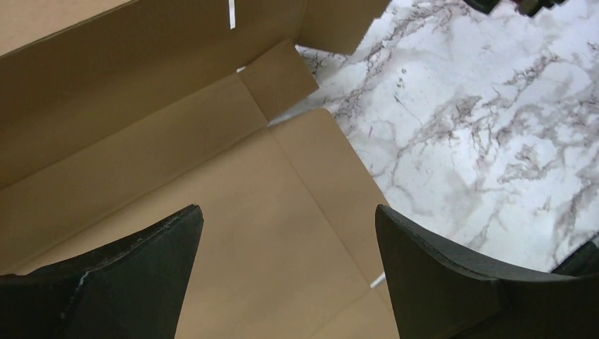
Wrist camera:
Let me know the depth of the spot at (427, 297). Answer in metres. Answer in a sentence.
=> From where the picture was taken, the spot at (427, 297) is about 0.090 m away.
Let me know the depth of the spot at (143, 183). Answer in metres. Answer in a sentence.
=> From where the picture was taken, the spot at (143, 183) is about 0.257 m away.
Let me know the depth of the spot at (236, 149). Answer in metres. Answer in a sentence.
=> From where the picture was taken, the spot at (236, 149) is about 0.280 m away.
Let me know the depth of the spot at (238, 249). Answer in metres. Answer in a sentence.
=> From where the picture was taken, the spot at (238, 249) is about 0.266 m away.
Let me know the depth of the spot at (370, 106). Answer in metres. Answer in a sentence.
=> From where the picture was taken, the spot at (370, 106) is about 0.319 m away.
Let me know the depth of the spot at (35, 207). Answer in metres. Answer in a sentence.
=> From where the picture was taken, the spot at (35, 207) is about 0.236 m away.
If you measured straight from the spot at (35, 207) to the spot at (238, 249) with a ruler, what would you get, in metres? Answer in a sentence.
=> The actual distance between the spot at (35, 207) and the spot at (238, 249) is close to 0.160 m.
